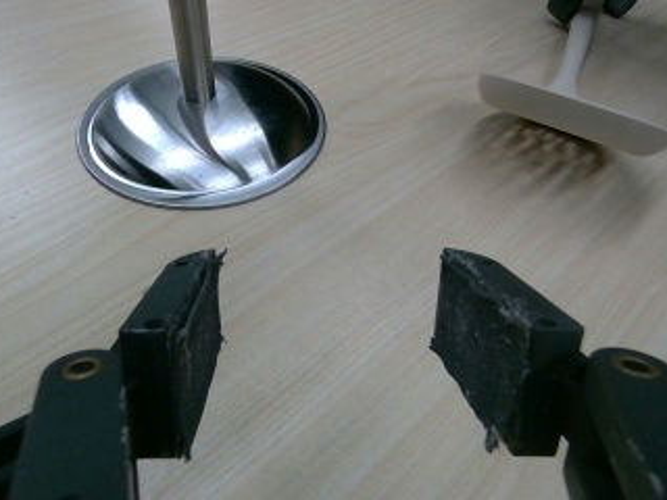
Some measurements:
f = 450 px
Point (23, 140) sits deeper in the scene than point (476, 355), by 0.149 meters.
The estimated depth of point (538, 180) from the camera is 0.264 meters.
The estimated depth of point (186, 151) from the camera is 0.239 meters.
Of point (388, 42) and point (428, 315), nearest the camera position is point (428, 315).
